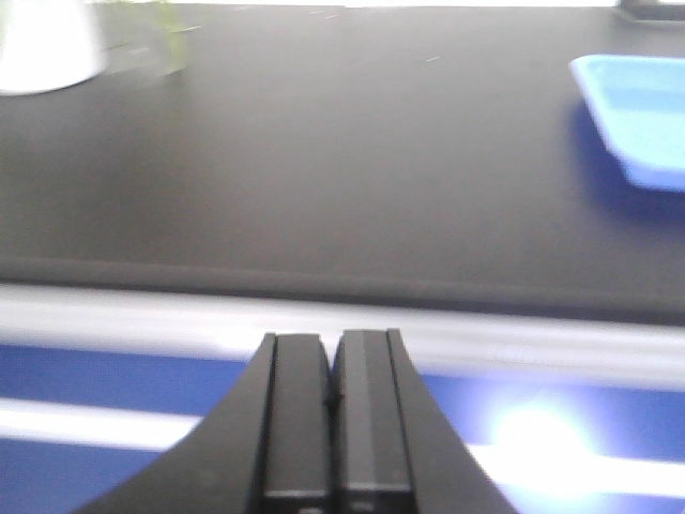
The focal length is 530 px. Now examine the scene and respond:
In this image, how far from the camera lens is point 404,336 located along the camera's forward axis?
1.031 feet

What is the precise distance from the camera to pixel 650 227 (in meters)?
0.376

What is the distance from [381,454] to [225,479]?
0.024 m

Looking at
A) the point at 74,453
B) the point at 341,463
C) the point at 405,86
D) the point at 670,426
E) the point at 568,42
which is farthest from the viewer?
the point at 568,42

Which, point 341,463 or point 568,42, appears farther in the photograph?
point 568,42

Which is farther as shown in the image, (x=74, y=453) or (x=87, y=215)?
(x=74, y=453)

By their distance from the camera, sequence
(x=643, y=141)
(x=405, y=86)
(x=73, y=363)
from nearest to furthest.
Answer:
(x=73, y=363), (x=643, y=141), (x=405, y=86)

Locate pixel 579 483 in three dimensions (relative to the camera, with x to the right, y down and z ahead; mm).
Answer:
(186, 186, 397)

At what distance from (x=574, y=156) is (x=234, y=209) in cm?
29.6

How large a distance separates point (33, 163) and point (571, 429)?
48.7 centimetres

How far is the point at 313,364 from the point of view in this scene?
105mm

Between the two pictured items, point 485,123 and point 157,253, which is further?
point 485,123

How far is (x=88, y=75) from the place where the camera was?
64.4cm

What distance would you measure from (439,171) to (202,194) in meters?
0.198

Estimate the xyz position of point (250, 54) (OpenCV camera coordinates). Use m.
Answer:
(-0.106, -0.242, 0.711)

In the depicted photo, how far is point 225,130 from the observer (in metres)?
0.525

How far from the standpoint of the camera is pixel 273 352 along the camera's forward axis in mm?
109

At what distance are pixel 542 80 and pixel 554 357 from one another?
384 millimetres

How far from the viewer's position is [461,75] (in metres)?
0.629

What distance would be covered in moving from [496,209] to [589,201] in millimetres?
73

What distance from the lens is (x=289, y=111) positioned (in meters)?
0.558

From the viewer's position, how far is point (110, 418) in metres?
0.495

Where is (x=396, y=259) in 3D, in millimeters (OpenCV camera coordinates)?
(45, 17, 354)
